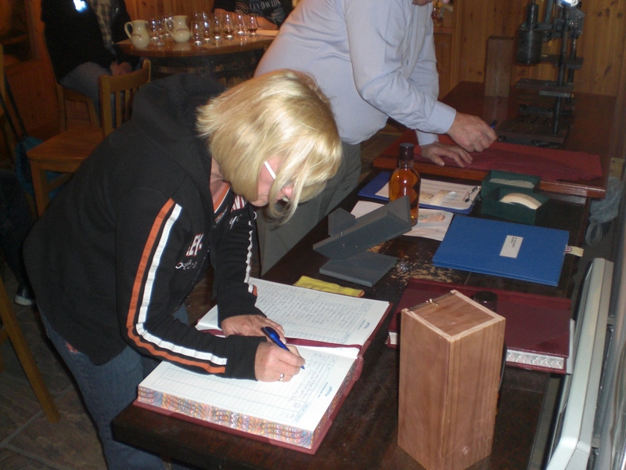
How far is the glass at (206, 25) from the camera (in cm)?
340.0
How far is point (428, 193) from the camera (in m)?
2.238
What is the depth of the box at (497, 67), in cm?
300.9
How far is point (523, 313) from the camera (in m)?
1.385
